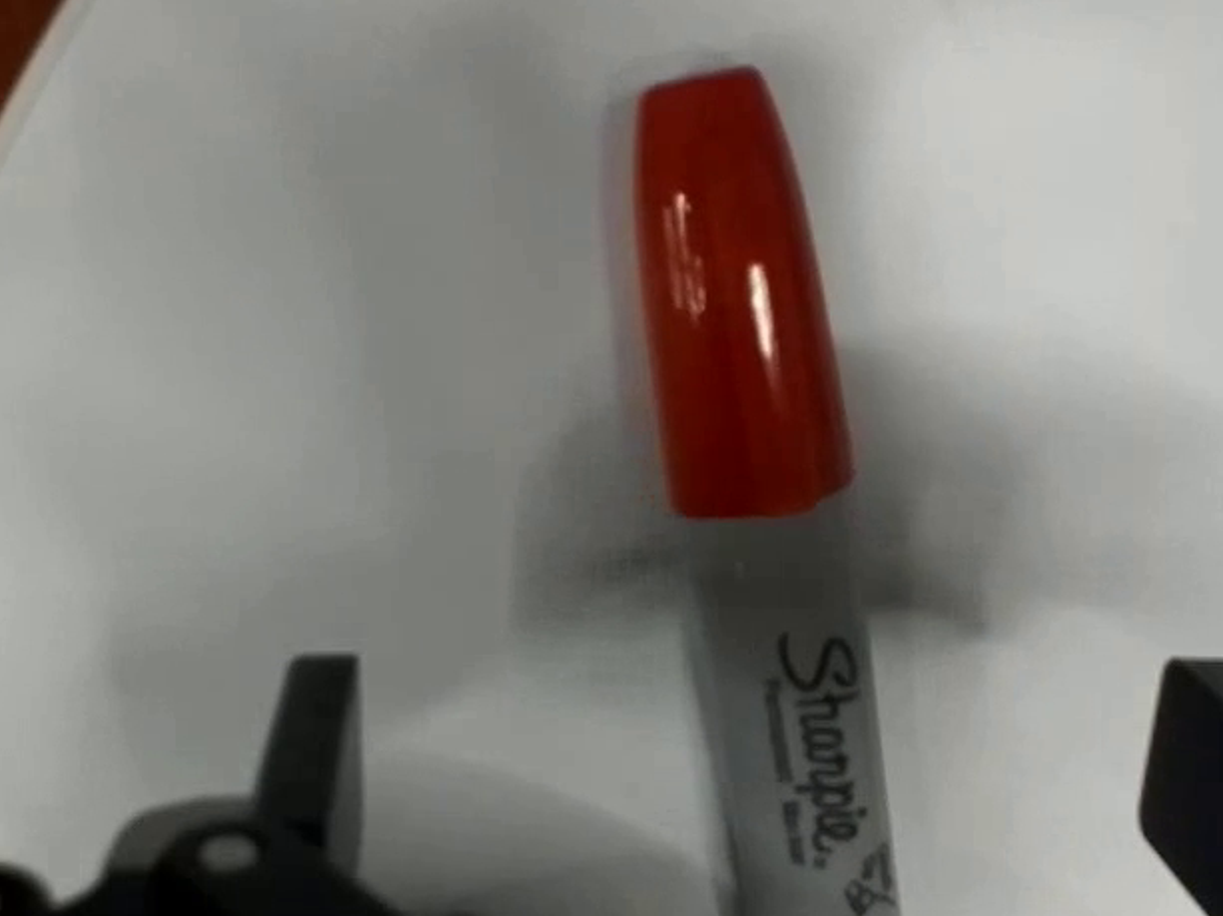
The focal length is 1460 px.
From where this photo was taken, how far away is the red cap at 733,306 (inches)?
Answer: 6.6
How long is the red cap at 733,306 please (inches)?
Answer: 2.0
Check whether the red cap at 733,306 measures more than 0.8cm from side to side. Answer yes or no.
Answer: Yes.
